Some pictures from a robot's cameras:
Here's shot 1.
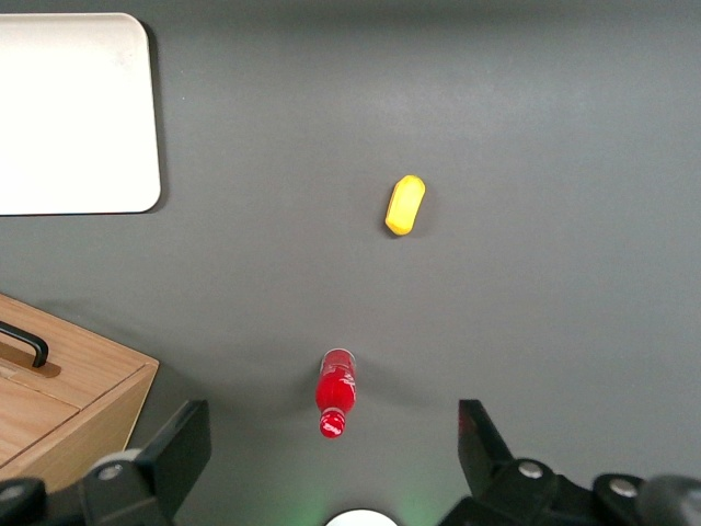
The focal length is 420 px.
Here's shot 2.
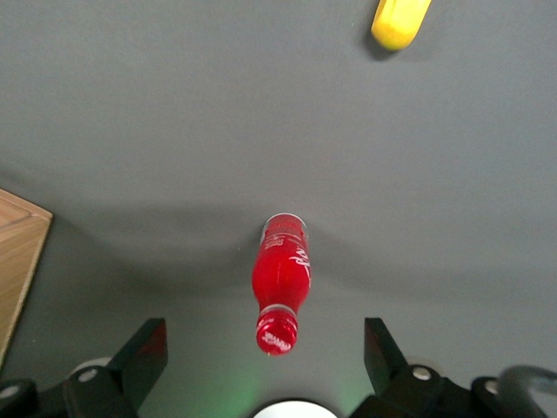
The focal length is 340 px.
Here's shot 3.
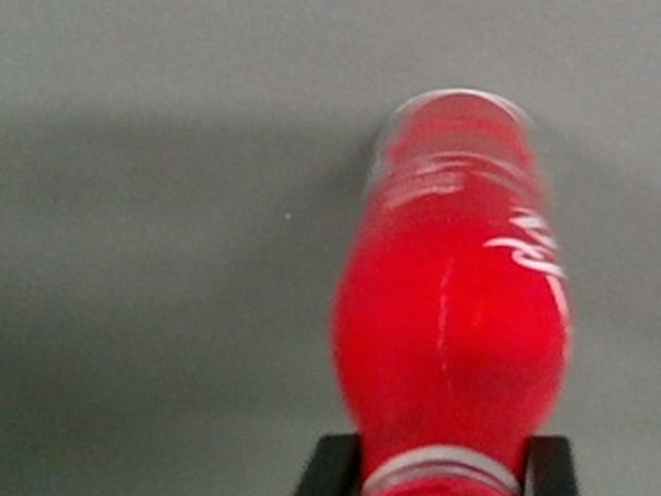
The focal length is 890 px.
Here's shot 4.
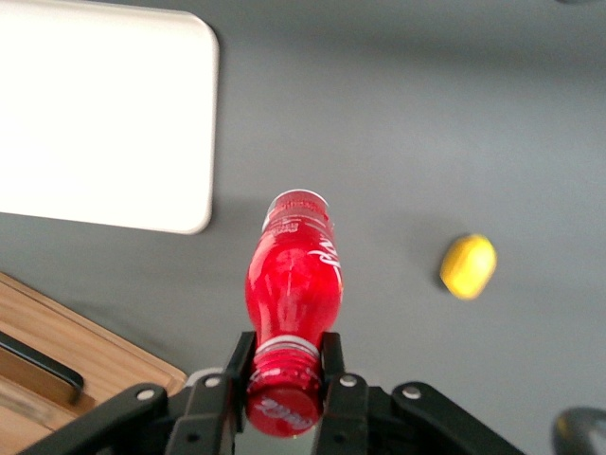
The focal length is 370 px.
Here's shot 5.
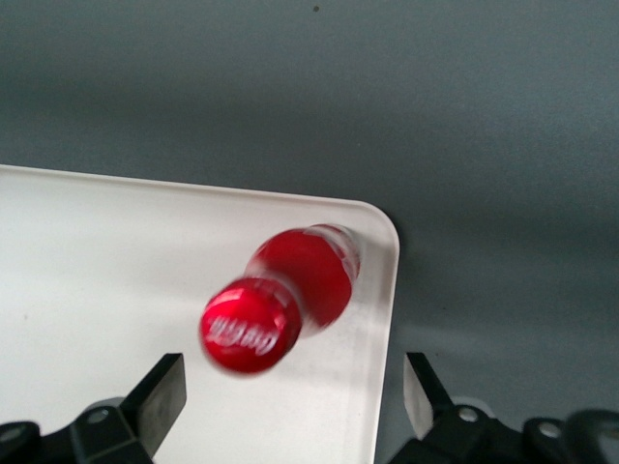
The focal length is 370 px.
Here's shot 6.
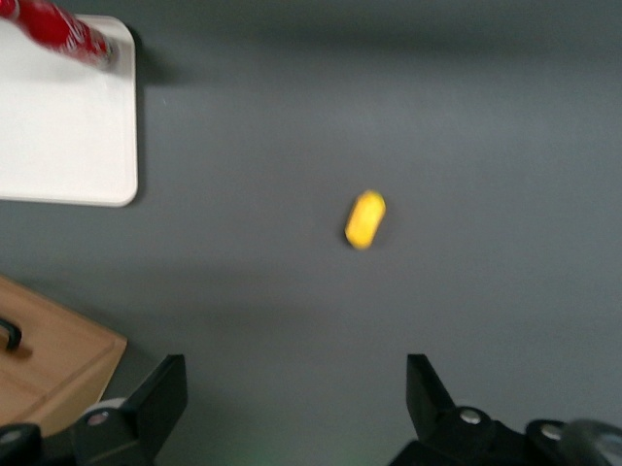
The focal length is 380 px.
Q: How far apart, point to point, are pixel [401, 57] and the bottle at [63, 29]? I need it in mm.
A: About 429 mm
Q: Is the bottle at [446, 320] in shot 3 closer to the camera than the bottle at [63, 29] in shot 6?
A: Yes
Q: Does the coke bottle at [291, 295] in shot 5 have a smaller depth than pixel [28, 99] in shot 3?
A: Yes
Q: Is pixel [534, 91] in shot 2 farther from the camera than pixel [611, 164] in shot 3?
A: Yes
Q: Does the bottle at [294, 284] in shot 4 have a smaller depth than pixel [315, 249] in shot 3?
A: Yes
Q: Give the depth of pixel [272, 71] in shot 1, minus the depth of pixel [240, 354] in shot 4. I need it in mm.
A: 451 mm
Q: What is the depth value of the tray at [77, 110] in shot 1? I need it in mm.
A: About 582 mm
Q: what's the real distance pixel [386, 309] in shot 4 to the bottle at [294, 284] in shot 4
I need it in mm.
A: About 397 mm
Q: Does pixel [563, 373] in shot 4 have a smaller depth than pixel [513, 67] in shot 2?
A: No
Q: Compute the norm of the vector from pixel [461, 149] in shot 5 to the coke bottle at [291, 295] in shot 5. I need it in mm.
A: About 188 mm
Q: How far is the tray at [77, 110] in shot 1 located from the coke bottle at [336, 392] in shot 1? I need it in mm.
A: About 524 mm
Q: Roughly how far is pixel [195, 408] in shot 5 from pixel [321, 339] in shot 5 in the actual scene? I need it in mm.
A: About 117 mm
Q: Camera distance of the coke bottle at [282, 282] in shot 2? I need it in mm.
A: About 240 mm
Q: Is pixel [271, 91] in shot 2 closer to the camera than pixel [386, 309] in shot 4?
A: Yes
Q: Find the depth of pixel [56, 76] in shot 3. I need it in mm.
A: About 292 mm
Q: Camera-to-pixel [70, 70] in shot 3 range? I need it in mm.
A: About 290 mm
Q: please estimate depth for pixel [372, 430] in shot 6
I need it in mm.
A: About 648 mm
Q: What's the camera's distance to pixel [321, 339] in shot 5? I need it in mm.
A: About 283 mm
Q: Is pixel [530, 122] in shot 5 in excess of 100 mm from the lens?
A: Yes
